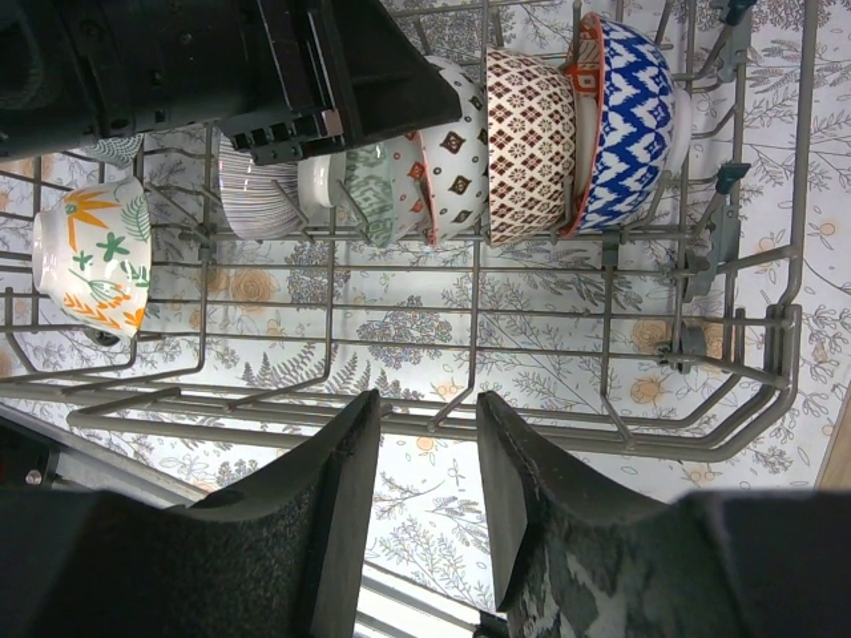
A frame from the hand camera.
What width must the gripper clear to close on the floral bowl near [93, 253]?
[A] 8.1 centimeters
[B] 4.9 centimeters

A

Which one is less deep in the scene, the floral bowl near [93, 253] or the blue-and-white bowl near [625, 120]?
[A] the blue-and-white bowl
[B] the floral bowl

A

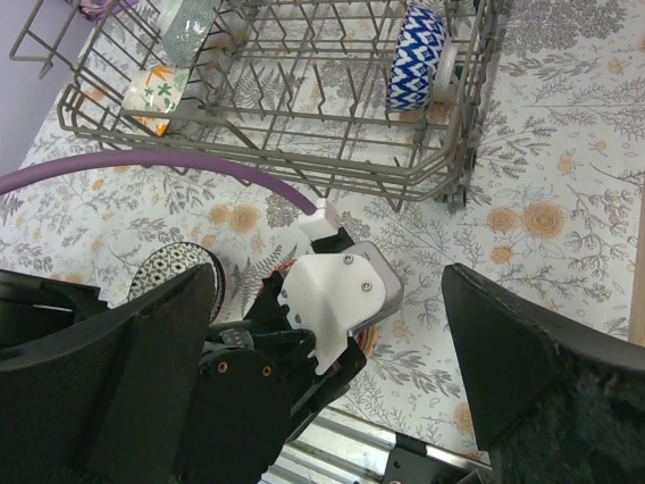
What width must the gripper clear to close on the blue zigzag bowl?
[A] 2.4 centimeters
[B] 4.7 centimeters

B

